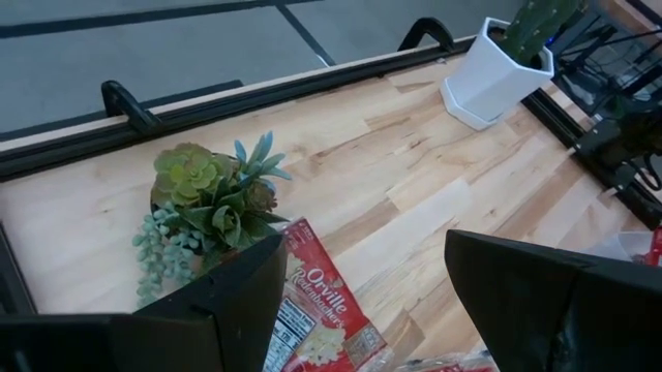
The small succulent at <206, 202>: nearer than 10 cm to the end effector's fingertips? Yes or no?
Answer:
No
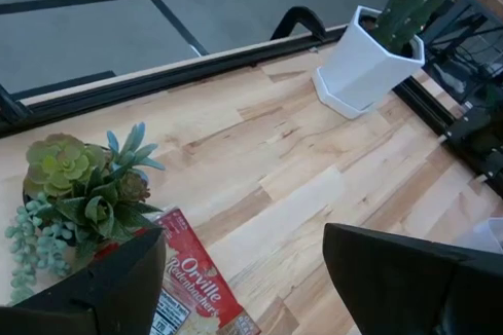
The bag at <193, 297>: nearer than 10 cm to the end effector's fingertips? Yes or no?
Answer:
No
